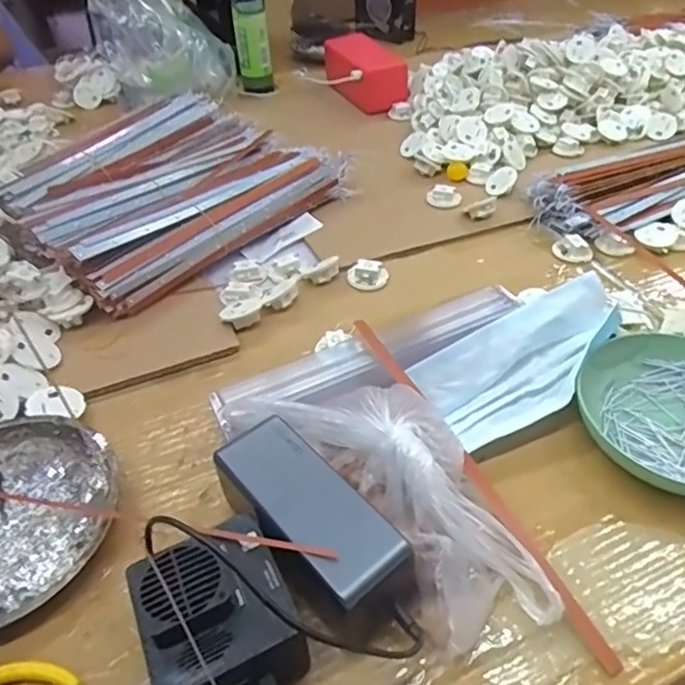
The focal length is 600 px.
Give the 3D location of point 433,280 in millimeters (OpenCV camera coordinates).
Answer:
(87, -59, 570)

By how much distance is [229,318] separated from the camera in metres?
0.523

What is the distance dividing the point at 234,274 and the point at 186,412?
0.156m

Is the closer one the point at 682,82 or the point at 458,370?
the point at 458,370

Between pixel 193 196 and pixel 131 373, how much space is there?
197 millimetres

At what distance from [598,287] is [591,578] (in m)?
0.218

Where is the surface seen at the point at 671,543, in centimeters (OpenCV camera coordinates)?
(20.3, 12.4, 36.9)

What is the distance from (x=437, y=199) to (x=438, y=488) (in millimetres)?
412

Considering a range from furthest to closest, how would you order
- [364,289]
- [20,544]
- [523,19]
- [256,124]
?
[523,19]
[256,124]
[364,289]
[20,544]

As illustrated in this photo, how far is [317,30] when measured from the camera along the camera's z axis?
109.6 centimetres

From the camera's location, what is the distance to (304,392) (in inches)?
17.13

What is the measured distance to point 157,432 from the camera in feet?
1.560

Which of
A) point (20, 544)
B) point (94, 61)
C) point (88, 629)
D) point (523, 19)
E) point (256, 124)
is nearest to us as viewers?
point (88, 629)

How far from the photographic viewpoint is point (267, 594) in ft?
1.007

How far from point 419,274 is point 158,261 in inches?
9.59

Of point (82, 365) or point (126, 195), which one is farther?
point (126, 195)

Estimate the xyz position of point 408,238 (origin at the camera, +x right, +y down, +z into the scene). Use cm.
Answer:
(7.0, -11.2, 63.4)

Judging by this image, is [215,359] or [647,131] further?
[647,131]

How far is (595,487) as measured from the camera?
40.0 cm

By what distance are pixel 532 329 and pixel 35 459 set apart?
366 millimetres

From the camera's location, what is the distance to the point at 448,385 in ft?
1.436

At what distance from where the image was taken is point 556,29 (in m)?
1.145
